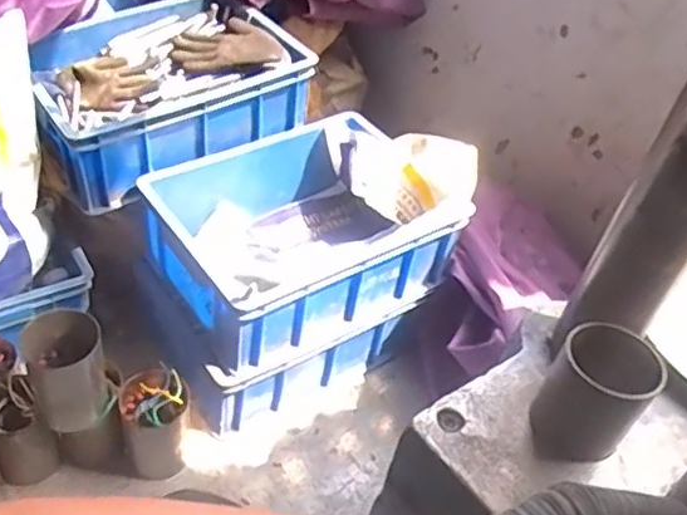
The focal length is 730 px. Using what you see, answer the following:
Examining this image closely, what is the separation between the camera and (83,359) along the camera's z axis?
820mm

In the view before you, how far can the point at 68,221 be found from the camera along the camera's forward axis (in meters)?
1.02

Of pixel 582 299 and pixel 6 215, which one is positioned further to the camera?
pixel 6 215

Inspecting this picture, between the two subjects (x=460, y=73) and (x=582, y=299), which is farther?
(x=460, y=73)

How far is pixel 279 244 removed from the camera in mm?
1121

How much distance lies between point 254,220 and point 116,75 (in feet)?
0.99

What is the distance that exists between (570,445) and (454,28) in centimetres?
95.7

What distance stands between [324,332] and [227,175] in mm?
291

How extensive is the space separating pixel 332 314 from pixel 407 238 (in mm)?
145

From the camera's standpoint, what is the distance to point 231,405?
1.01m

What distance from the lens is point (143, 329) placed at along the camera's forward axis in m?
1.05

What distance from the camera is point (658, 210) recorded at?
55.2cm

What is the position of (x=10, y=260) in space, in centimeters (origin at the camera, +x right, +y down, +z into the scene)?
(-46.3, 0.4, 96.7)

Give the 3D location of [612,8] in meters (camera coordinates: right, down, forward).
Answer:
(0.400, -0.376, 1.159)

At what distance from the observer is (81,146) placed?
952mm

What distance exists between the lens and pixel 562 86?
125.8 centimetres

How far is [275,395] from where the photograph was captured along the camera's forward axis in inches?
42.11

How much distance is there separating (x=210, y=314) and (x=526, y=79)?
0.69 meters

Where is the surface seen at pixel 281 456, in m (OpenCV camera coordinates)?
(-0.090, 0.286, 1.039)

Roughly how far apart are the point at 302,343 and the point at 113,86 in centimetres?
47.9

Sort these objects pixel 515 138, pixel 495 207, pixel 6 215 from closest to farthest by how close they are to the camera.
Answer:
pixel 6 215 → pixel 495 207 → pixel 515 138

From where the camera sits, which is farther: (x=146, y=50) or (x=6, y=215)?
(x=146, y=50)

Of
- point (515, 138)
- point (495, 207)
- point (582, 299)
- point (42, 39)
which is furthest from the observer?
point (515, 138)
